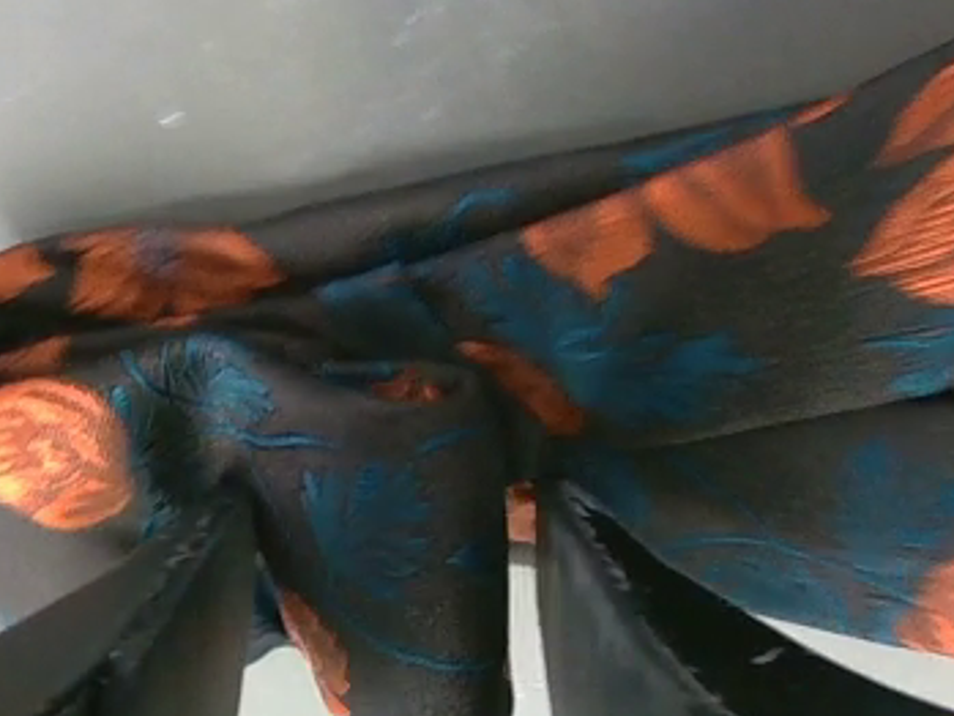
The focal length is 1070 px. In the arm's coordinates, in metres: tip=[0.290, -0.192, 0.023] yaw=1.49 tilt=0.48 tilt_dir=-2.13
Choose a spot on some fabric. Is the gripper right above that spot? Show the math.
Fabric: pixel (892, 348)
Going straight down, the gripper lands at: (392, 502)
Gap right in the image ≈ 0.055 m
Gap up in the image ≈ 0.046 m
Image right, in the arm's axes = (cos(yaw), sin(yaw)) = (cos(1.49), sin(1.49)) = (0.081, 0.997)
Image up, in the arm's axes = (-sin(yaw), cos(yaw)) = (-0.997, 0.081)
Move = gap right * image right + gap up * image up = 0.055 * (0.081, 0.997) + 0.046 * (-0.997, 0.081) = (-0.041, 0.059) m
Goal = tip + move = (0.290, -0.192) + (-0.041, 0.059) = (0.249, -0.133) m
Length of the move = sqrt((-0.041)^2 + 0.059^2) = 0.072 m
Lined up (within 0.02 m)? 0.072 >= 0.02, so no
